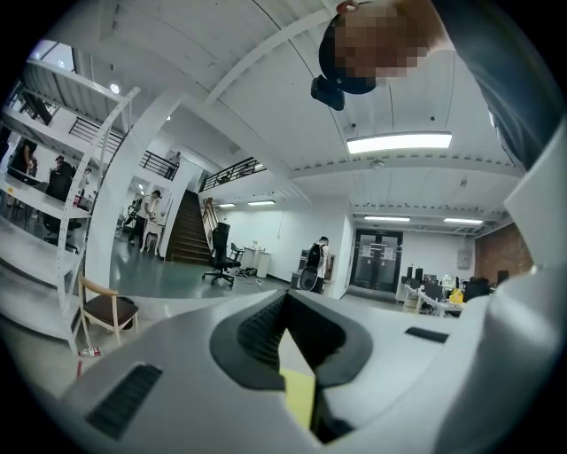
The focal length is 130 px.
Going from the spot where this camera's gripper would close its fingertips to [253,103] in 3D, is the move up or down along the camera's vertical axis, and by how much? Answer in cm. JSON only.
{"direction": "up", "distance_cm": 155.8}

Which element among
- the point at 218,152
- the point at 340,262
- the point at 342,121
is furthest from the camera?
the point at 218,152

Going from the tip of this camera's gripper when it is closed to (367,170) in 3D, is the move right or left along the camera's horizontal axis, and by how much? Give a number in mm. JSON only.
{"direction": "right", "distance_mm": 1276}

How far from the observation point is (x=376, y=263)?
4162 millimetres

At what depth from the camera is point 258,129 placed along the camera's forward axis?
1717 mm

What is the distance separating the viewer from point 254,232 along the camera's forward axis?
4.32m

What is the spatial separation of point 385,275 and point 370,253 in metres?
0.97

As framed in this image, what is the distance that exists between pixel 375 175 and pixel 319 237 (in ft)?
6.01

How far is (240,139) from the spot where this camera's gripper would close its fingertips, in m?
2.09

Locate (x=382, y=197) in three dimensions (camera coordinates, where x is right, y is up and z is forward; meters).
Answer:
(2.291, 0.664, 2.681)

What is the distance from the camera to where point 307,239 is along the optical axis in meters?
3.35

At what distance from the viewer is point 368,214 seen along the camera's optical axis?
3.30m

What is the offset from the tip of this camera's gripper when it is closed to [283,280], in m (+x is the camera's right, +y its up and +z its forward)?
(-0.033, -1.403, 3.279)

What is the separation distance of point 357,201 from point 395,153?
6.035ft

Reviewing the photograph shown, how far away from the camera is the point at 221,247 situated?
2.18 m

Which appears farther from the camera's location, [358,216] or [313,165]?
[358,216]

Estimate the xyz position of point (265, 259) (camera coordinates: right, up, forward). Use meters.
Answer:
(-0.509, -0.919, 3.563)

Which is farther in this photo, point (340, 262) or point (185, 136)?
point (185, 136)

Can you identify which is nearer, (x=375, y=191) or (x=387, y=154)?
(x=387, y=154)

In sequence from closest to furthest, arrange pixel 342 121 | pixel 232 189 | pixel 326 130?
pixel 342 121 < pixel 326 130 < pixel 232 189

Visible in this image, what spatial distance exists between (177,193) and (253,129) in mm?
2399

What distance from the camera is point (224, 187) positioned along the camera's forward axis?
3.94 metres

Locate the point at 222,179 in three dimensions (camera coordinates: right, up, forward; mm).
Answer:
(-2227, 1683, 4486)

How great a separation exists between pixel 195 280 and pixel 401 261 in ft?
19.20

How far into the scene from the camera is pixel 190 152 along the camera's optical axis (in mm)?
4623

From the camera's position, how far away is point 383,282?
3.88m

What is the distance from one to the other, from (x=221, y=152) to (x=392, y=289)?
28.178ft
